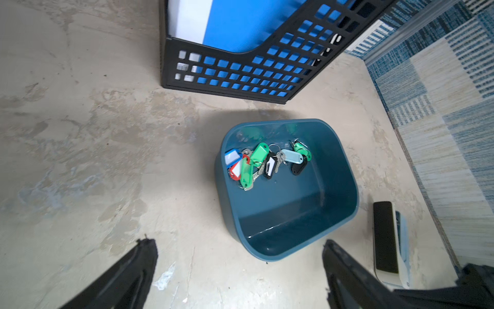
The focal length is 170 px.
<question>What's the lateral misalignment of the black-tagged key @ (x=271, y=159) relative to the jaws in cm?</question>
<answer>right by 5.8</answer>
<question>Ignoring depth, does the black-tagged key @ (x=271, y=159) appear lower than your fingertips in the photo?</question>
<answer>no</answer>
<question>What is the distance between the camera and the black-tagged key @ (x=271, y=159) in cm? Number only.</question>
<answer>31.1</answer>
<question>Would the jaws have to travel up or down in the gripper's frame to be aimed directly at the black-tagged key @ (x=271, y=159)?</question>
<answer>down</answer>
